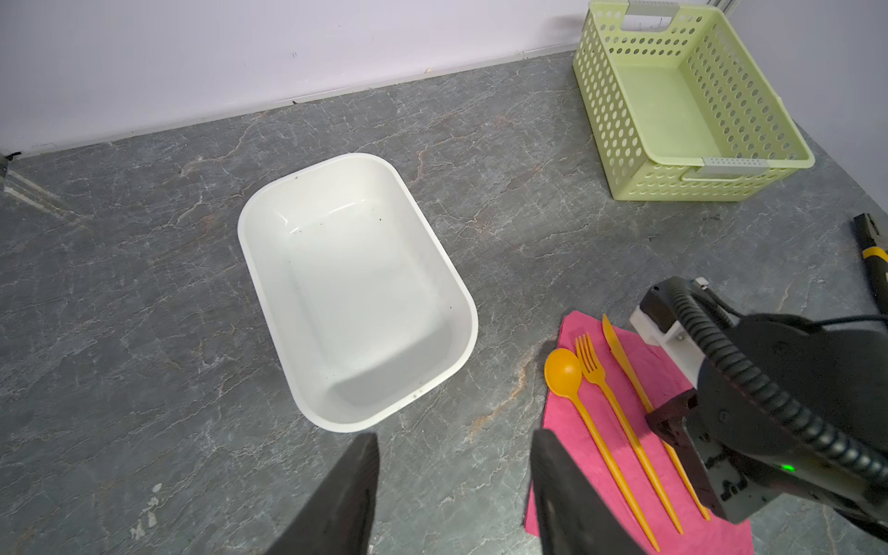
State whether the orange spoon at (562, 363) appears left or right of the gripper. Answer in a sentence.

To bring the tool in line with the orange spoon at (562, 363), nudge it right.

The pink paper napkin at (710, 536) sits on which side of the fingers, left or right? Answer in a sentence.

In this image, the pink paper napkin sits on the gripper's right.

Which one, up or down in the camera frame, makes the tool point straight at the pink paper napkin? Answer in a sentence.

In the camera picture, the jaws need to travel toward the pink paper napkin by going down.

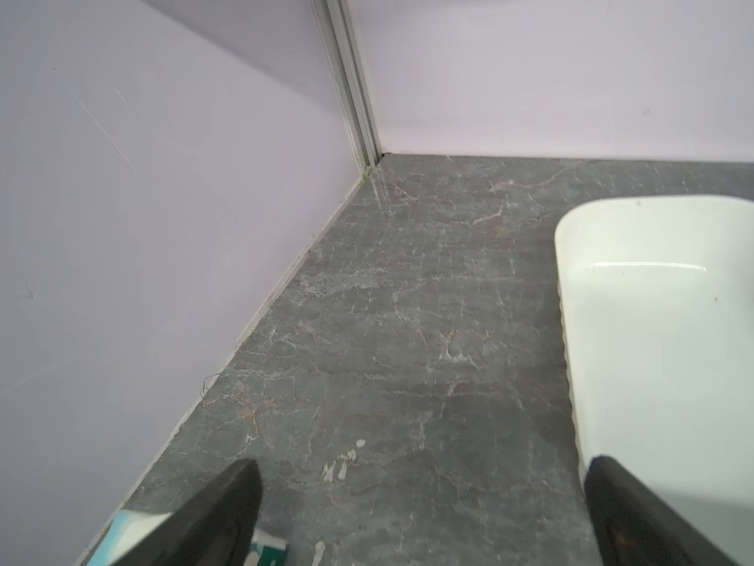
State whether the white tub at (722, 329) appears left or right of the gripper. Answer in a sentence.

To bring the tool in line with the white tub, nudge it right.

